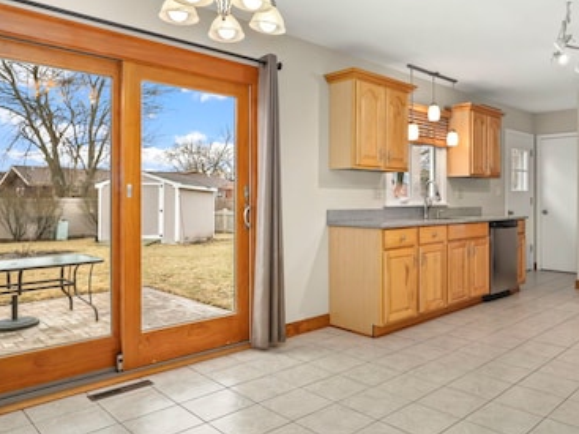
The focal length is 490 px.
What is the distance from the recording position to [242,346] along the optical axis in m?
3.90

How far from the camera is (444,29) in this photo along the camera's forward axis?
3.90 metres

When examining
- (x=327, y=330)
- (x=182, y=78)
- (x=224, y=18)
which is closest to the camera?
(x=224, y=18)

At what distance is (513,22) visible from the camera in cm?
368

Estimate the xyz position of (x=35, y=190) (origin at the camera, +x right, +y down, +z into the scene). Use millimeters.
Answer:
(-1484, -163, 3126)

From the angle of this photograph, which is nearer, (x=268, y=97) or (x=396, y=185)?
(x=268, y=97)

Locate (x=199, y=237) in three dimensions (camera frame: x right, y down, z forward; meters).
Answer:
(-0.65, 0.15, 3.78)

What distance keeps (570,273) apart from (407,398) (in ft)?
17.9

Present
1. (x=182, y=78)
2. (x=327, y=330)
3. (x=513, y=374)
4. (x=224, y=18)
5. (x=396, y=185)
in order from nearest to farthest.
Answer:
(x=224, y=18), (x=513, y=374), (x=182, y=78), (x=327, y=330), (x=396, y=185)

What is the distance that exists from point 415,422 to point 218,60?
2787mm

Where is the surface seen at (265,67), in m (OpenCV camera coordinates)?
(-0.17, -1.16, 3.82)

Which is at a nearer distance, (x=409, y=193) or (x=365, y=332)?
(x=365, y=332)

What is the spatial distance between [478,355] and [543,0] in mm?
2596

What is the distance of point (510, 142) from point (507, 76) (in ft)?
6.11

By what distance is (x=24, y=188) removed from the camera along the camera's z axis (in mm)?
3086

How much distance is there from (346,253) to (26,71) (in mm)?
2675

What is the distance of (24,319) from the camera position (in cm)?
312

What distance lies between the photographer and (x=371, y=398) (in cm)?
283

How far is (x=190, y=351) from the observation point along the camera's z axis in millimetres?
3681

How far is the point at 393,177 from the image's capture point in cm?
522

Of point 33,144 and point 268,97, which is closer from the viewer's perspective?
point 33,144

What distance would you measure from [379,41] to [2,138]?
9.65 ft

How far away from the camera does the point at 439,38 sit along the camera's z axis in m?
4.13
